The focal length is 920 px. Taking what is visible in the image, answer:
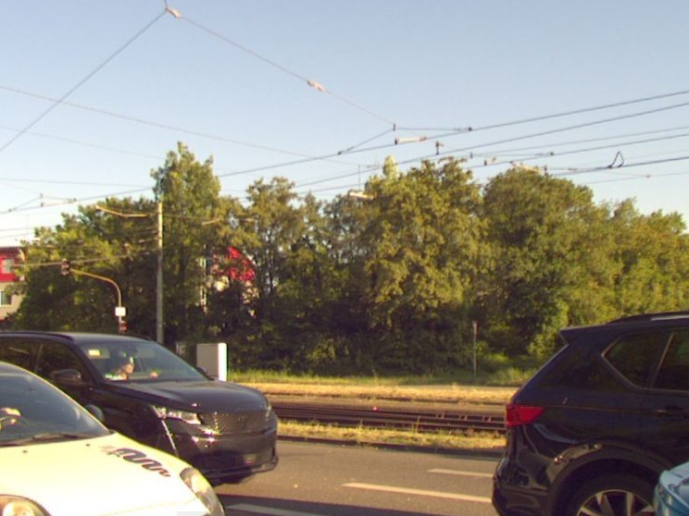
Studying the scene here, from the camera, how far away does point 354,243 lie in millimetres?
58083

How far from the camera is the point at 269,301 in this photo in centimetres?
5629

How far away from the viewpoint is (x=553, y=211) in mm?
47759

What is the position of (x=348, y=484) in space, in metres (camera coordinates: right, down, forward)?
(0.04, 2.43, 10.07)

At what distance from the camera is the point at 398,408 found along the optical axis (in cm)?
2467

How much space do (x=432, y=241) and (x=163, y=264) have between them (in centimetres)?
2108

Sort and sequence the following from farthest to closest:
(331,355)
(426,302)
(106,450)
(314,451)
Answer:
(331,355) → (426,302) → (314,451) → (106,450)

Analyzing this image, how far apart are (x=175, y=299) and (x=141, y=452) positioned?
191ft

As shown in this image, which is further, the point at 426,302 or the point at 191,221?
the point at 191,221

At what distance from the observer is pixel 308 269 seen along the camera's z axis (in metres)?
56.8

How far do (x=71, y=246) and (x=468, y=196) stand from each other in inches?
1333

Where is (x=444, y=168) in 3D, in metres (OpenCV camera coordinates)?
(5.10, -4.44, 48.57)

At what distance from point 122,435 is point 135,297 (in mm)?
64074

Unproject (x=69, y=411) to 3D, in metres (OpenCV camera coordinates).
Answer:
(-1.66, 0.90, 5.43)

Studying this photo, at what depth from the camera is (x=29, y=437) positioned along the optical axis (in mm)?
4603

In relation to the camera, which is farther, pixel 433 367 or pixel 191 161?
pixel 191 161

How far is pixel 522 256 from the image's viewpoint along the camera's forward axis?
47.8m

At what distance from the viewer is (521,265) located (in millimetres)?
47251

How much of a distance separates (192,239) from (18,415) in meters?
58.0

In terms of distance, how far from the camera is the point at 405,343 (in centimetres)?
4849

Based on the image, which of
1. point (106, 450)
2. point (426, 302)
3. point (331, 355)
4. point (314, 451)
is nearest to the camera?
point (106, 450)

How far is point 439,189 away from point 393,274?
232 inches
